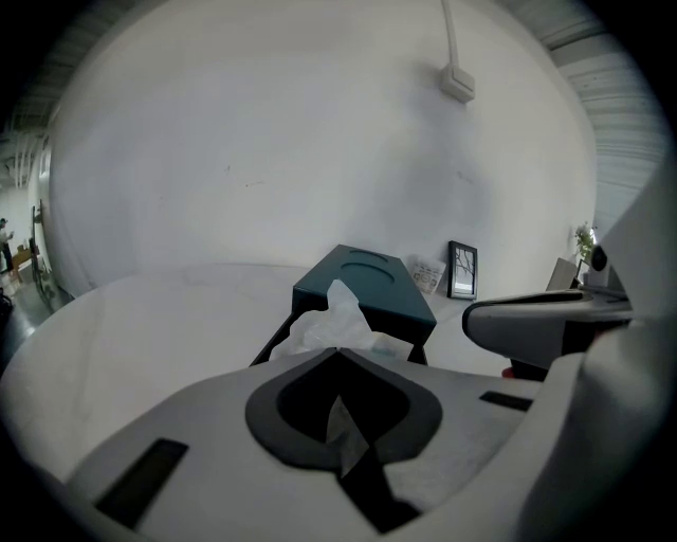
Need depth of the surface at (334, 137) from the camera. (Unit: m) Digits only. 0.278
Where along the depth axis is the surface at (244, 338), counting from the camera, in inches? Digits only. 7.2
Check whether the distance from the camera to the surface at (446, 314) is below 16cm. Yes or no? No
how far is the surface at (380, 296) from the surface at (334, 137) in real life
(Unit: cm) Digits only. 33.4
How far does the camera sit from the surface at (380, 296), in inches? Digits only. 6.5
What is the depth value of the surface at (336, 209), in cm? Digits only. 33.4
